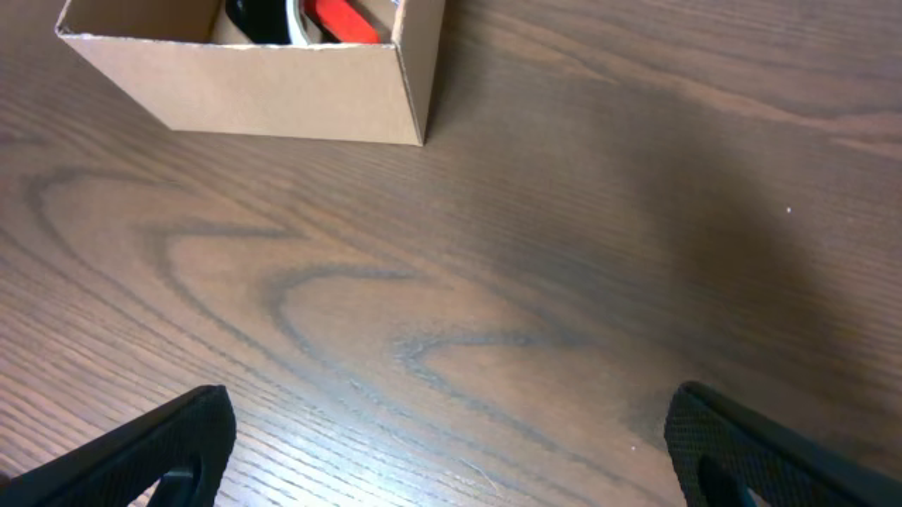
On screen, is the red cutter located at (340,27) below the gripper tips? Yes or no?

no

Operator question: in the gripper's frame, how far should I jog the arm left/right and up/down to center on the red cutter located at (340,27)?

left 0.076 m; up 0.082 m

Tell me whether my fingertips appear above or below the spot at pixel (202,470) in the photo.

above

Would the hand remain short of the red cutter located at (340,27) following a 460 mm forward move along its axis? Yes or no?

no

